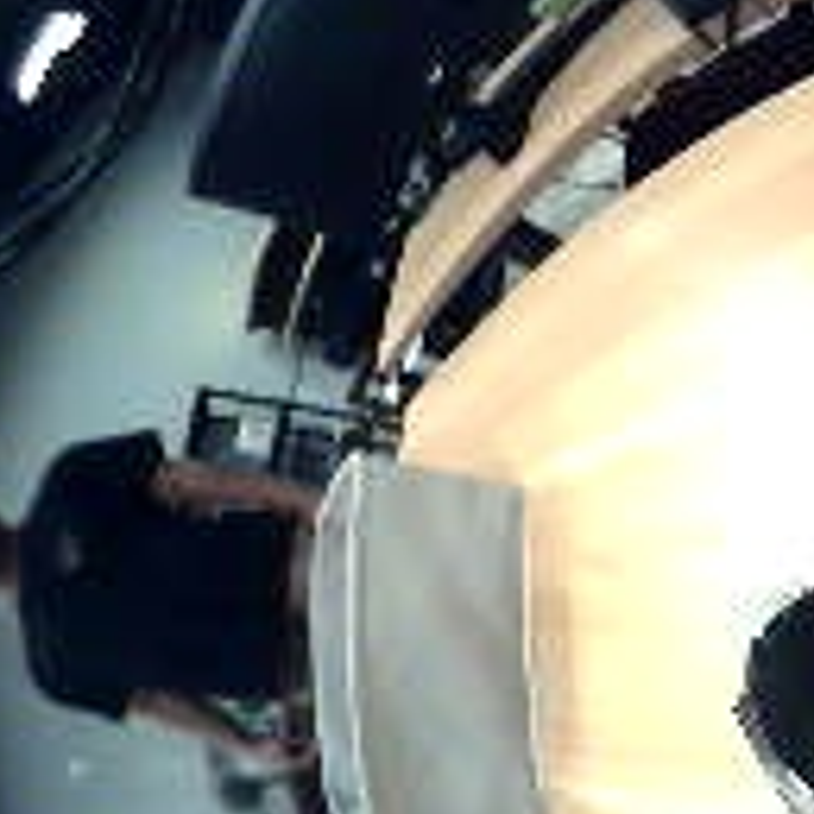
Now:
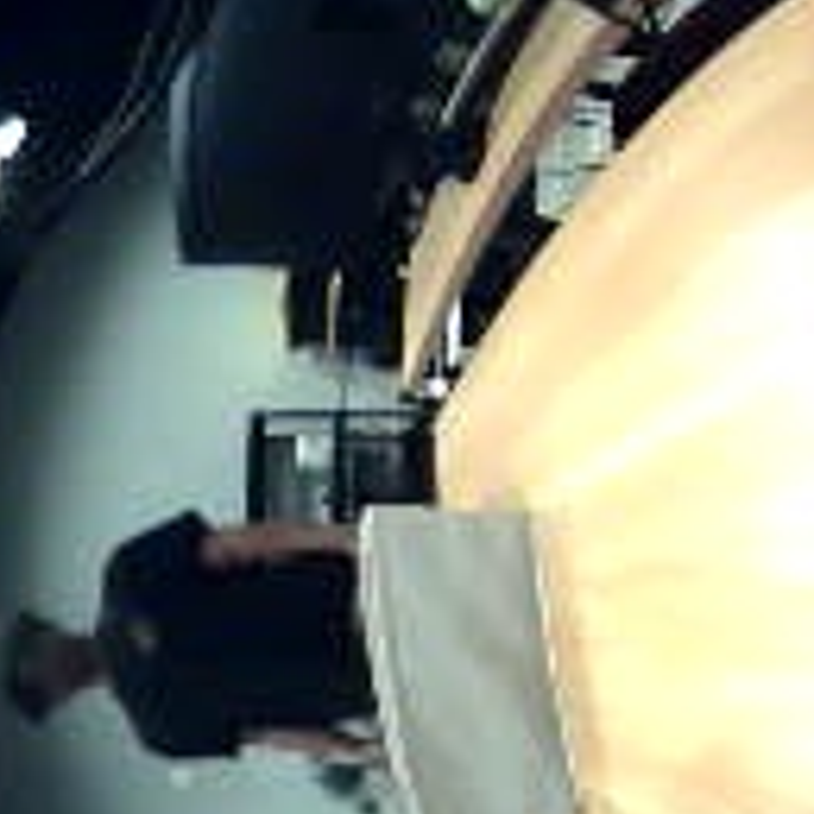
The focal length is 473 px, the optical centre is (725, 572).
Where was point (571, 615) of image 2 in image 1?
[556, 595]
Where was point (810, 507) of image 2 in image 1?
out of view
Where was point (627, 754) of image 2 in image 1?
[604, 748]
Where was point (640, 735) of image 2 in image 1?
[634, 715]
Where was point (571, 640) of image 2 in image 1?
[552, 622]
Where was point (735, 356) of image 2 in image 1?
[789, 334]
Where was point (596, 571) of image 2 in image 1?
[598, 542]
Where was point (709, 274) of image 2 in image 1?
[766, 266]
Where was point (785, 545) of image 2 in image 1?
out of view
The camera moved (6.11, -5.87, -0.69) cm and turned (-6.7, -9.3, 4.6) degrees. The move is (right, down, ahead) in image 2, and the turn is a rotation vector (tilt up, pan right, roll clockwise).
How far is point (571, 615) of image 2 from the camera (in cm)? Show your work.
In image 1: (556, 595)
Lens distortion: small
With the camera's turn undone = (556, 595) rotated by (6.7, 9.3, -4.6) degrees = (639, 550)
Shift in x = 639 - 571 = 68 px
Pixels from centre = 639 - 725 = -86 px
Depth = (focal length · move right - pixels from centre · move ahead) / shift = (473 · 6.11 - (-86) · (-0.69)) / 68 = (2890.03 - 59.34) / 68 = 2830.69 / 68 = 41.6 cm
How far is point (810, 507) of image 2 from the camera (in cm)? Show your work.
In image 1: out of view, so can't triangulate
Depth by eye ≈ 22.0 cm
